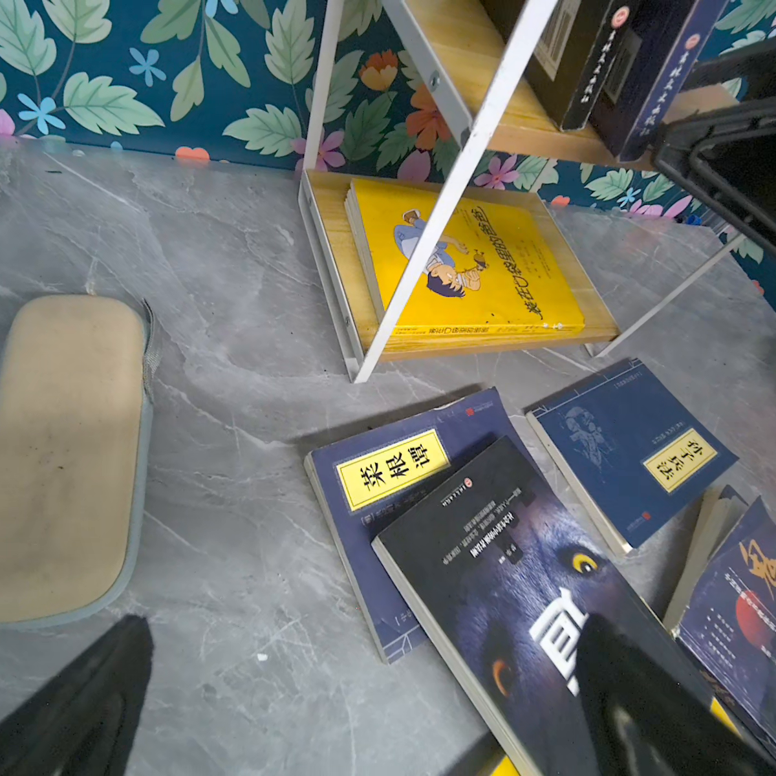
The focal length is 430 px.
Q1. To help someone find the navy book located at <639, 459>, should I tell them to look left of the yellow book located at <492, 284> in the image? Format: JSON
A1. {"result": "no"}

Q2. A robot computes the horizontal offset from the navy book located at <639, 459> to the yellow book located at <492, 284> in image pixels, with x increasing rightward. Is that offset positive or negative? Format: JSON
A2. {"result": "negative"}

